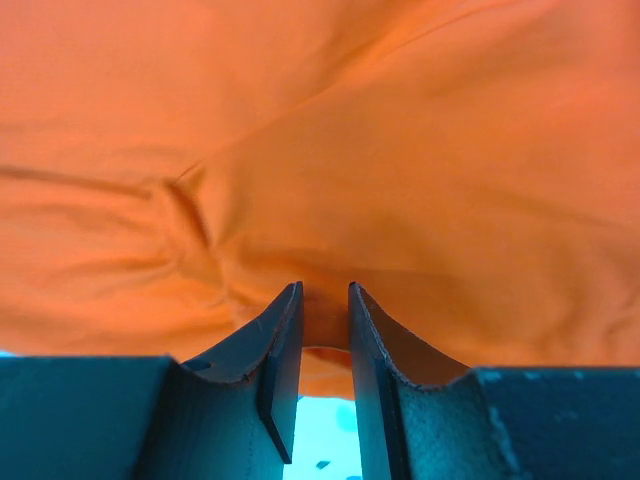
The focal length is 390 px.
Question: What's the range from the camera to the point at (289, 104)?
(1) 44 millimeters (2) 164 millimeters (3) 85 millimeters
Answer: 2

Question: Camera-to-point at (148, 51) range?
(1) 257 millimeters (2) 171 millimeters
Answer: 2

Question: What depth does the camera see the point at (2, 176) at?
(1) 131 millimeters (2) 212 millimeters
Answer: 2

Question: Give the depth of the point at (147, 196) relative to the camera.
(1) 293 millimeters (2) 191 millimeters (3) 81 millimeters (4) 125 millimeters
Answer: 2

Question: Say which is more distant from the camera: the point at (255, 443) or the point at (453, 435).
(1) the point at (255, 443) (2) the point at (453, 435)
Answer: 1

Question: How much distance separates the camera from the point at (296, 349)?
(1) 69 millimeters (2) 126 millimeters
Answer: 2

